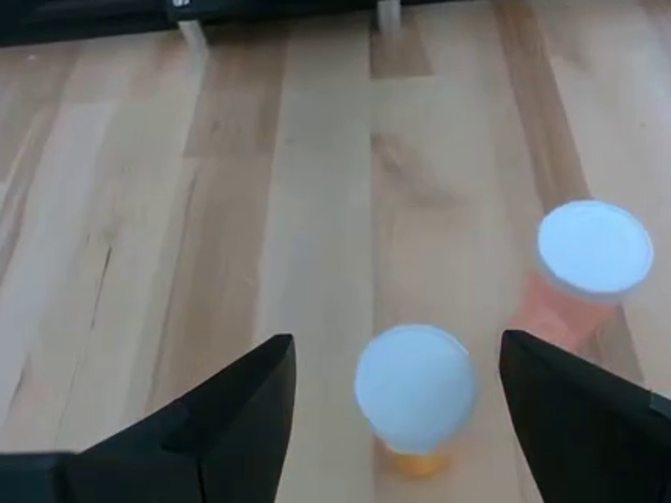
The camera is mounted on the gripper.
<question>To point the jaws dead-on at the bottle at 595,240, how much should they move horizontally and vertically in the gripper's frame?
(a) left by 1.9 inches / up by 0.8 inches (b) right by 1.9 inches / up by 0.8 inches (c) right by 1.9 inches / down by 0.8 inches (d) left by 1.9 inches / down by 0.8 inches</question>
<answer>(b) right by 1.9 inches / up by 0.8 inches</answer>
<question>Looking down the gripper's axis, how far ahead of the tips is the bottle at 595,240?</question>
<answer>0.7 inches</answer>
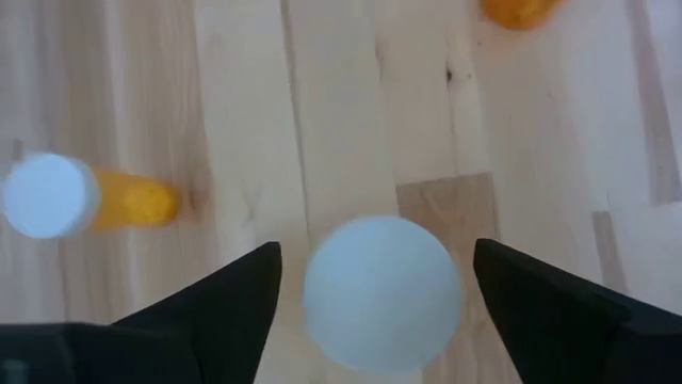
<question>To point the jaws dead-on at the white cap at 50,188, how much should they move horizontally and vertically in the gripper's frame?
(a) left by 3.9 inches / up by 0.9 inches (b) right by 3.9 inches / down by 0.9 inches (c) right by 3.9 inches / up by 0.9 inches (d) left by 3.9 inches / down by 0.9 inches</question>
<answer>(a) left by 3.9 inches / up by 0.9 inches</answer>
<question>Looking down the gripper's axis, how far ahead of the tips is the orange-tinted translucent bottle at 524,19?
(a) 1.6 inches (b) 3.4 inches</question>
<answer>(b) 3.4 inches</answer>
